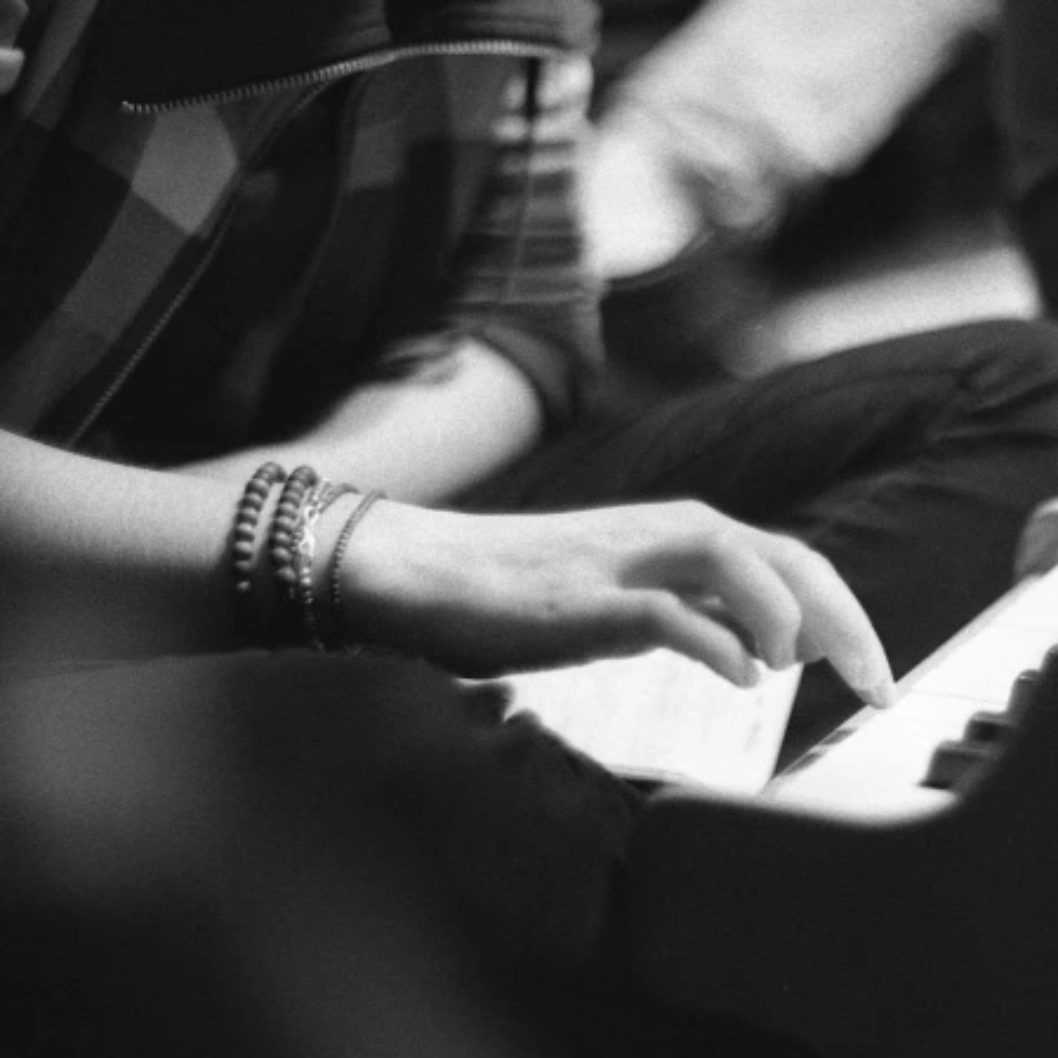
What's your best estimate of how long the stacked bracelet at pixel (291, 559) is? Reply in plain English.
Measured along its longest side, the stacked bracelet at pixel (291, 559) is about 0.062 m.
Tell me how long the beaded bracelet at pixel (248, 550) is, end to end. Reply in plain English.
The maximum extent of the beaded bracelet at pixel (248, 550) is roughly 0.066 m.
which is deeper the beaded bracelet at pixel (248, 550) or the dark jeans at pixel (870, 470)
Reply in plain English.
Of the beaded bracelet at pixel (248, 550) and the dark jeans at pixel (870, 470), the one farther from the camera is the dark jeans.
From the camera, how far is the stacked bracelet at pixel (291, 559)? Reply in plain English.
The stacked bracelet at pixel (291, 559) lies at roughly 1.132 m from the camera.
